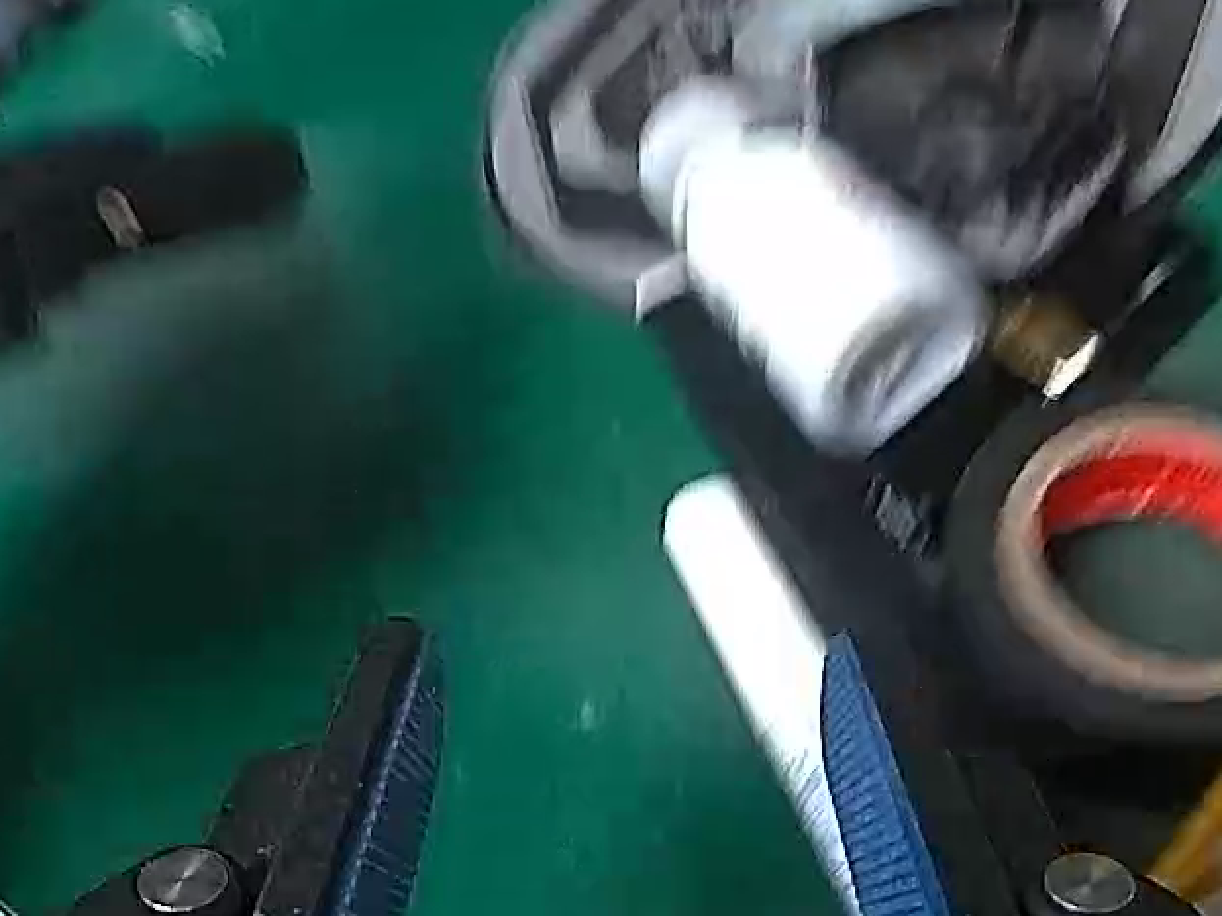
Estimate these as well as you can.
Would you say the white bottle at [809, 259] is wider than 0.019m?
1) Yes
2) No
1) Yes
